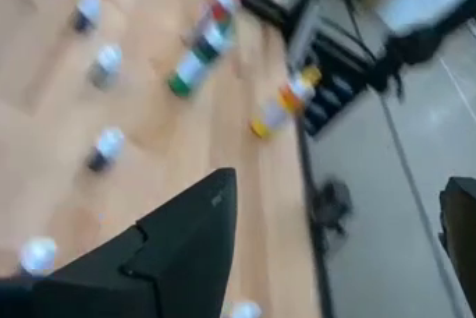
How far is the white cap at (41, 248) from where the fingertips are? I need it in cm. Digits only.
25.7

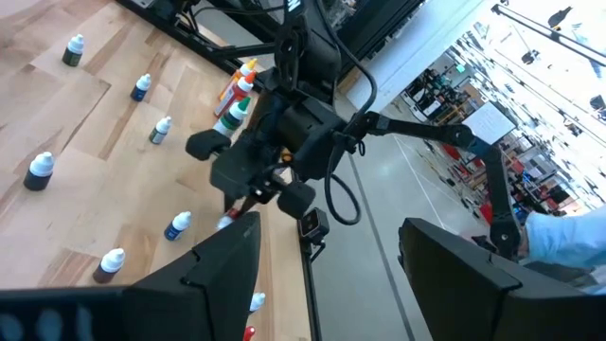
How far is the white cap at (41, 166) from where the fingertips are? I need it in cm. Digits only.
31.9

